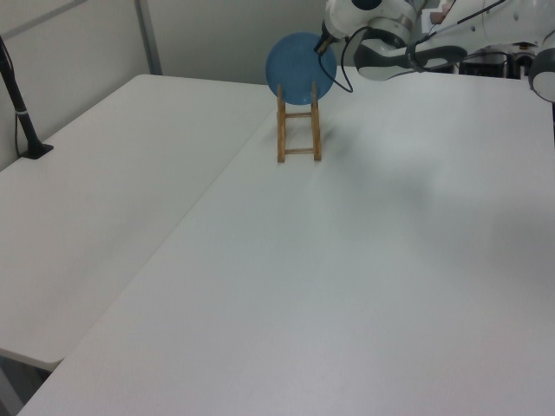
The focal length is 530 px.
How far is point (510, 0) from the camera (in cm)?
89.6
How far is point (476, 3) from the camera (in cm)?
94.0
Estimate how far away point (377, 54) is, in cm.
111.8
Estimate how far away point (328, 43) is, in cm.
131.5
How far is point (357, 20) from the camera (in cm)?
110.8
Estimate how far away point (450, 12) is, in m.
0.989
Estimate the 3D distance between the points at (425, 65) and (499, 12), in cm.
17.9
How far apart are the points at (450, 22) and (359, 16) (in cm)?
19.3
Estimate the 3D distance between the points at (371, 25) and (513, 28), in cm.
32.1
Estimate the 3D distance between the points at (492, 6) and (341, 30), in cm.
36.2
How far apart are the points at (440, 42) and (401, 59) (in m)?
0.092
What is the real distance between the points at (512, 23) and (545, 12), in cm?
5.2
